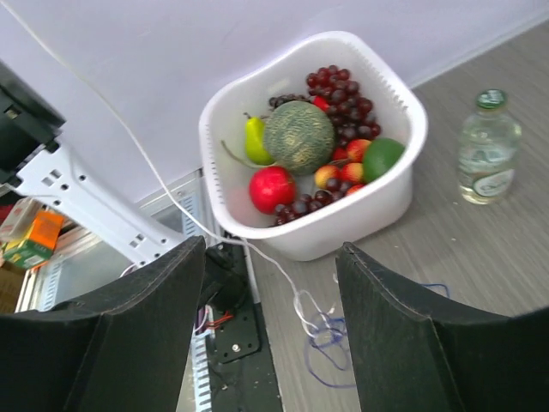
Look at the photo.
From this vantage point, how far off is the point at <132, 52>? Answer in centimetres. Round it. 53 cm
From this vantage point, how far off is the point at <146, 216>? Answer in centimetres. Round it. 38 cm
From this vantage point, how far off is the point at <395, 47>? Answer in centimetres. Round it. 62 cm
From this vantage point, how far off is the point at <205, 366>? Answer in centimetres. Round it. 49 cm
From this vantage point, how far off is the point at <497, 43>? Answer in centimetres. Round it. 58 cm
From this vantage point, how far off is the point at <228, 244>? Answer in centimetres. Round it. 59 cm
From this vantage point, how far off is the point at <244, 246>? Answer in centimetres. Round it. 58 cm
